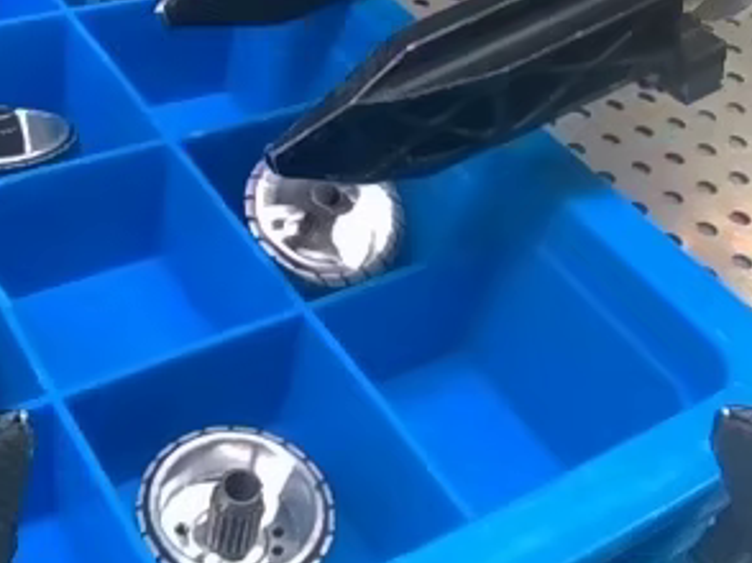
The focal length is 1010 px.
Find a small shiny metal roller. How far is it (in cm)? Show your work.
Pixel: (323, 223)
Endpoints: (246, 218), (397, 243)
Span in the image = √((397 − 246)² + (243 − 218)²) = 153 px
Actual span ≈ 3.6 cm
Distance = focal length × actual span / span in the image = 1010 × 3.6 / 153 = 23.8 cm
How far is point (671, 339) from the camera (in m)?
0.196
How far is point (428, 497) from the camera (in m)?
0.187
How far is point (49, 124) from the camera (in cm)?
25.1
